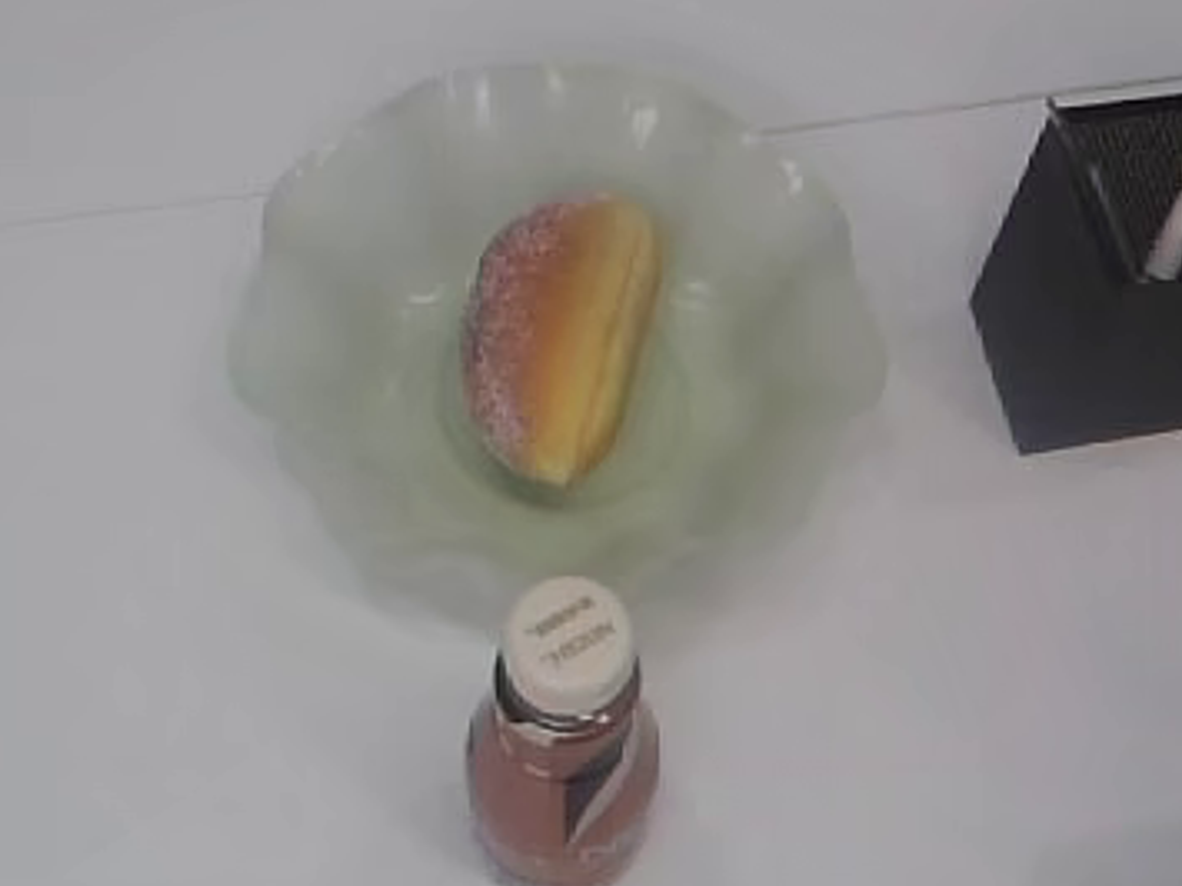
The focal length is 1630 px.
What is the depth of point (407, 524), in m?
0.557
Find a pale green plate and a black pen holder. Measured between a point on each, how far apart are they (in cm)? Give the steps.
Pale green plate: pixel (767, 358), depth ~ 59.8 cm
Black pen holder: pixel (1100, 351), depth ~ 54.8 cm
Gap in the image plane ~ 10.9 cm
Depth gap = 59.8 - 54.8 = 5.0 cm
Straight-line distance = sqrt(gap in the image plane**2 + depth gap**2) = sqrt(10.9**2 + 5.0**2) = 12.0 cm
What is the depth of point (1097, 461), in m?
0.616
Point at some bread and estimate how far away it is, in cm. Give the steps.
Location: (567, 284)
Edge pixels: (514, 471), (592, 198)
Apparent size = sqrt((592 - 514)**2 + (471 - 198)**2) = 284 px
Real size ~ 10.3 cm
Distance from the camera = focal length * real size / apparent size = 1630 * 10.3 / 284 = 59.1 cm
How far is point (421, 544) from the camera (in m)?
0.550
